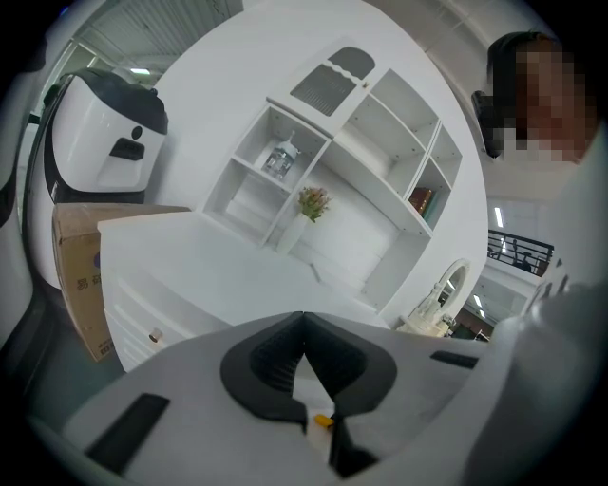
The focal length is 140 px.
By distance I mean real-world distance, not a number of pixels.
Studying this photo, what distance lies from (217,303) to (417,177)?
818 mm

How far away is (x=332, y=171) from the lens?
26.68 inches

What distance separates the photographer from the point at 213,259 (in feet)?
0.966

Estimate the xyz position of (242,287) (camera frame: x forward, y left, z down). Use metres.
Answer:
(0.277, 0.120, 0.089)

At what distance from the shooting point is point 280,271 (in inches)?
18.62

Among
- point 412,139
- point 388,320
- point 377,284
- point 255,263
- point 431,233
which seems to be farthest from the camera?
point 388,320

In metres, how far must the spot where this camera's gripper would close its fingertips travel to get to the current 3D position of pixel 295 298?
0.275

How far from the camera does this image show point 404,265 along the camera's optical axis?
26.09 inches

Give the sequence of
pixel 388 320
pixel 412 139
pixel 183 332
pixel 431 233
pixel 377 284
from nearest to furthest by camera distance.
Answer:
1. pixel 183 332
2. pixel 412 139
3. pixel 431 233
4. pixel 377 284
5. pixel 388 320

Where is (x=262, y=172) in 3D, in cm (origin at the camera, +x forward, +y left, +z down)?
(44.5, 13.0, -24.3)

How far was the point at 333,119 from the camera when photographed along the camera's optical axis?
1.328 ft

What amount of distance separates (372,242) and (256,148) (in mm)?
781

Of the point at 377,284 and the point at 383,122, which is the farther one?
the point at 377,284

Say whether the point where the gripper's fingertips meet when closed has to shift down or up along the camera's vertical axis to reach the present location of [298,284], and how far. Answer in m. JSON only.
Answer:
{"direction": "down", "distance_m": 0.079}

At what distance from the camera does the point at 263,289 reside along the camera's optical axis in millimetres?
315

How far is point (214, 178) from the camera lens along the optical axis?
16.84 inches

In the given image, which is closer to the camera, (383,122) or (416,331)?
(383,122)

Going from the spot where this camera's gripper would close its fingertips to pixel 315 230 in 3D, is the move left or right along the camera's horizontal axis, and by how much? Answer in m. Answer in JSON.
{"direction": "right", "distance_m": 0.068}

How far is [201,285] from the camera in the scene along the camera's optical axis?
208mm

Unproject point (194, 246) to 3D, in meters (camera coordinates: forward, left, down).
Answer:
(0.285, 0.245, 0.005)

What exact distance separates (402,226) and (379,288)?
38.1cm

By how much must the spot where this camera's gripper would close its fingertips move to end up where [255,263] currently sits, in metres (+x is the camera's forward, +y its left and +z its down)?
(0.298, 0.143, 0.003)

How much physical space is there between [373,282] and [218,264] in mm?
813

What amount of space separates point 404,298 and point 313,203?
3.299 feet

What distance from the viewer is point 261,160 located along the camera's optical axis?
620 millimetres

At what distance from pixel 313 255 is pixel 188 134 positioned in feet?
3.166
